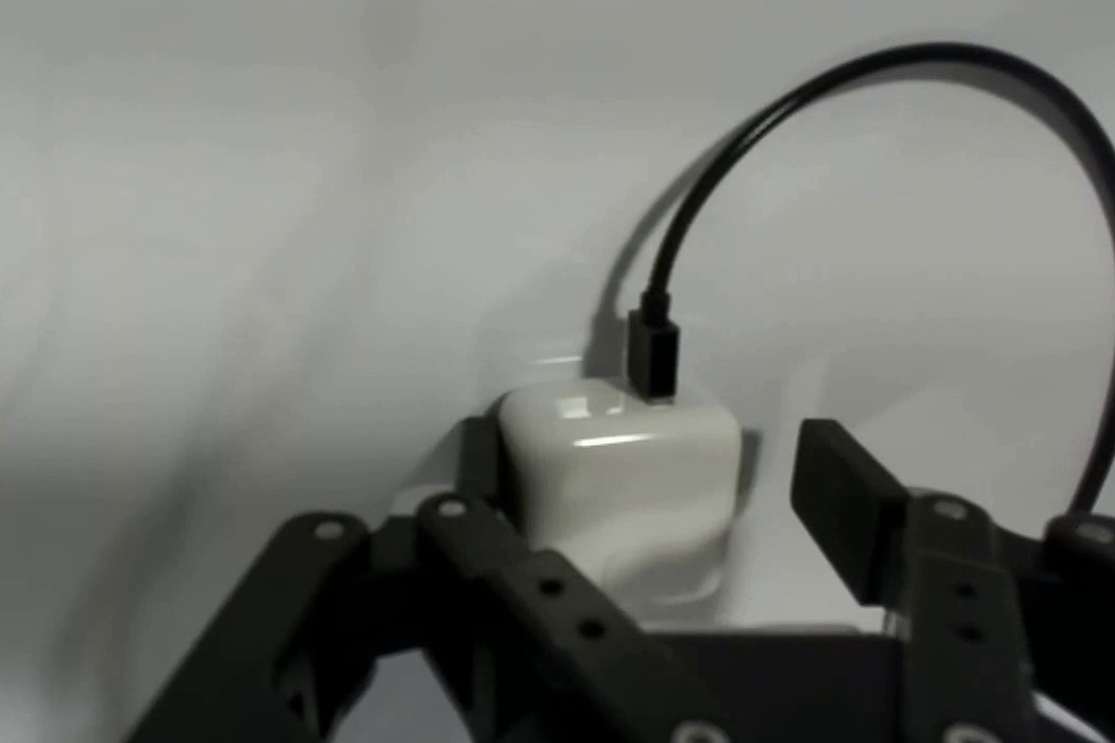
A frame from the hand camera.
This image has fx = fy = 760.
Figure out the length of the small black connector. (Unit: cm) Reply in plain English.

The estimated length of the small black connector is 1.5 centimeters.

How far does the camera sit from the white plug block in cm? Reply in plain English.

From the viewpoint of this photo, the white plug block is 13.3 centimeters away.

